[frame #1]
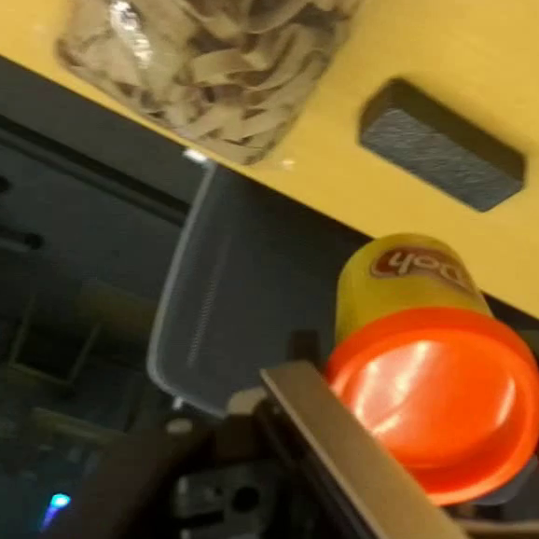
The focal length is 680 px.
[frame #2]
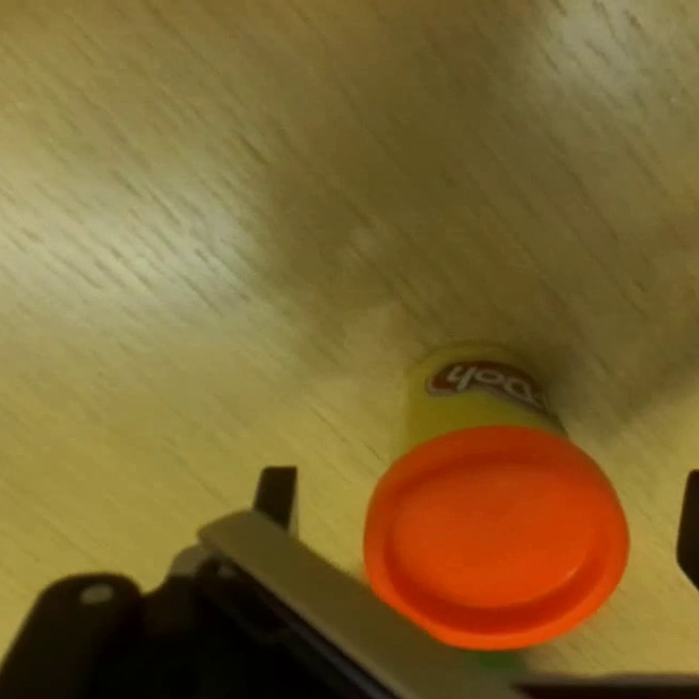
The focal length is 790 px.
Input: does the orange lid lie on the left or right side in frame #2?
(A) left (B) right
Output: B
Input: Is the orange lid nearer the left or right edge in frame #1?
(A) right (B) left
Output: A
